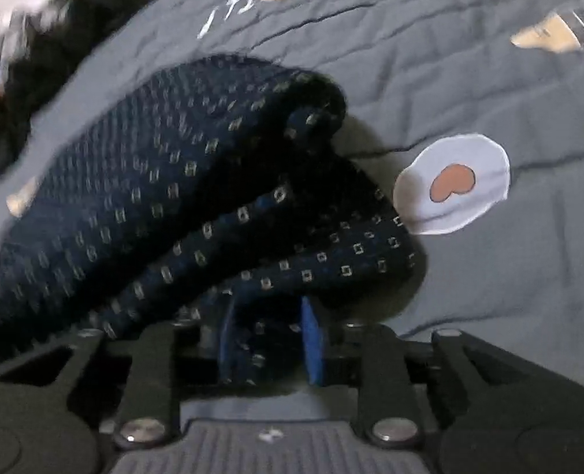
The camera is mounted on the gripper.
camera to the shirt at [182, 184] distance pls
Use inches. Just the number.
6.7

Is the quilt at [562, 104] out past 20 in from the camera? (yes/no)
No

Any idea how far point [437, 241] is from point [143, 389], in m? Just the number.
0.165

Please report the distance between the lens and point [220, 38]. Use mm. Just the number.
452

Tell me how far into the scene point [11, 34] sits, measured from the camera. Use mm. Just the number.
654

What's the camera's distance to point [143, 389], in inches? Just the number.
2.7

